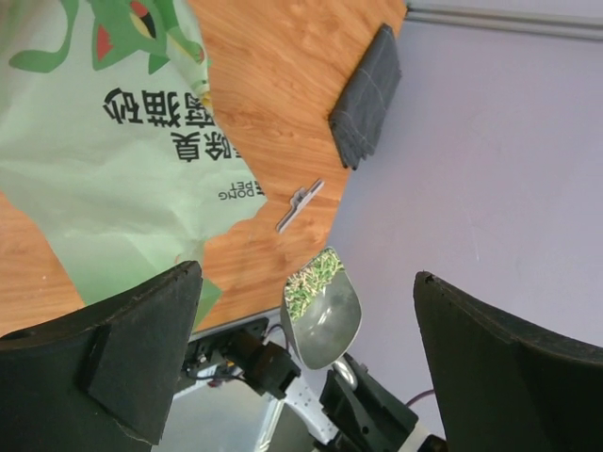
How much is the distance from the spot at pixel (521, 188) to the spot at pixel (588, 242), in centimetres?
I get 15.3 centimetres.

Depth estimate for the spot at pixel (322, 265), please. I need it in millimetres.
292 millimetres from the camera.

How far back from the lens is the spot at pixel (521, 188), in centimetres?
Close to 74.1 centimetres.

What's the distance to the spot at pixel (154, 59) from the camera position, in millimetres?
The depth is 274 millimetres.

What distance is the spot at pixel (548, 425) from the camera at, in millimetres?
Its depth is about 66 millimetres.

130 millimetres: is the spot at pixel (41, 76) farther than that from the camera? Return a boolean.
True

